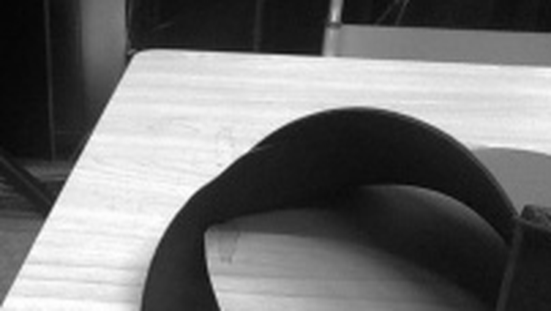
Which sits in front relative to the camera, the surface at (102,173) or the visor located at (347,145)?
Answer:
The visor located at (347,145)
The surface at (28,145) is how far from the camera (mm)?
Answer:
1559 millimeters
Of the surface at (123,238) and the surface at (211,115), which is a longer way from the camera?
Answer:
The surface at (211,115)
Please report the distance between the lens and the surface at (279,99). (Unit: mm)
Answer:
440 millimeters
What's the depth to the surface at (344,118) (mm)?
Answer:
204 millimeters
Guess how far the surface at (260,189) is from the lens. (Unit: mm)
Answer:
250 millimeters
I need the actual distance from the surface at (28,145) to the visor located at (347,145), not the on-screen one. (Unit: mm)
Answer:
1511 millimeters
